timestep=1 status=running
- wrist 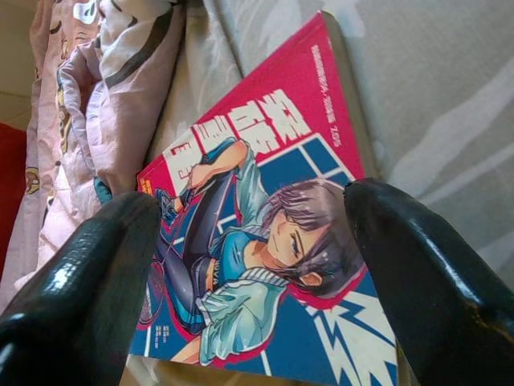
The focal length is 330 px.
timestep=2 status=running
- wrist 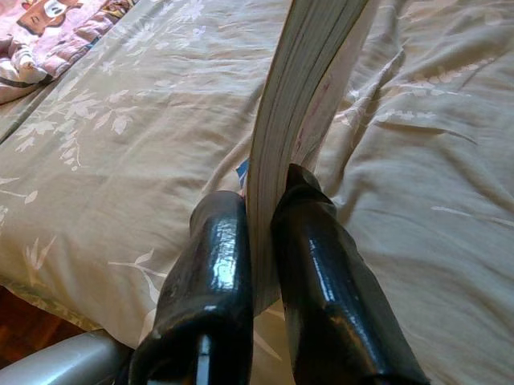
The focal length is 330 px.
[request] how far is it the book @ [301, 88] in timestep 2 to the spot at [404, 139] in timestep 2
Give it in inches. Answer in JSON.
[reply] {"result_in": 10.6}
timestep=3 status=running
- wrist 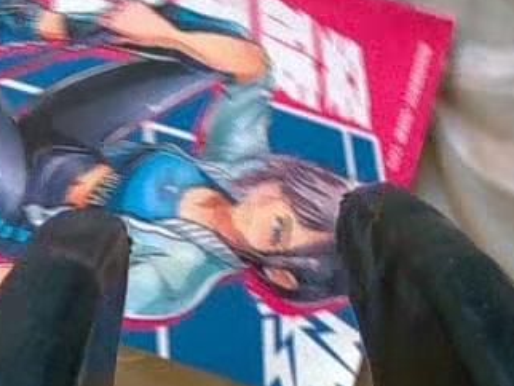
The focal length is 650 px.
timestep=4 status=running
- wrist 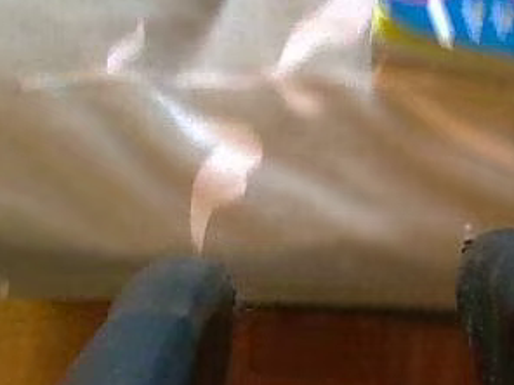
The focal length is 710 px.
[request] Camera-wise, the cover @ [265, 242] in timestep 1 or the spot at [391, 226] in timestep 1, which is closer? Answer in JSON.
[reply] {"result": "spot at [391, 226] in timestep 1"}
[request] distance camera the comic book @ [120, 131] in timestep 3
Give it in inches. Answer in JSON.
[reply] {"result_in": 9.3}
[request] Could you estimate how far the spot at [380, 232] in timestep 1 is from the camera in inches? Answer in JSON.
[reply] {"result_in": 3.3}
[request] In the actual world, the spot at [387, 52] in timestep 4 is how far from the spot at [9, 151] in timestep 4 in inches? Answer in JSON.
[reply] {"result_in": 6.1}
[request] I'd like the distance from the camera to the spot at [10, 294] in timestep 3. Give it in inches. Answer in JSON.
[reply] {"result_in": 2.7}
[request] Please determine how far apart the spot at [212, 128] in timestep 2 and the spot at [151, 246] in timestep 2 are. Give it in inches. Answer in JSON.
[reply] {"result_in": 6.2}
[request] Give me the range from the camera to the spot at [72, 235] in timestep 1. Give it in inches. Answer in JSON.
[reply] {"result_in": 2.7}
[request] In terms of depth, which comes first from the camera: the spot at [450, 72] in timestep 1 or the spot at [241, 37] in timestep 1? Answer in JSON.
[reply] {"result": "spot at [450, 72] in timestep 1"}
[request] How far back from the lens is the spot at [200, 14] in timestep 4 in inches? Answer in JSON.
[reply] {"result_in": 10.8}
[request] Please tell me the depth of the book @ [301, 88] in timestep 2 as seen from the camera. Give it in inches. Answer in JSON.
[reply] {"result_in": 2.5}
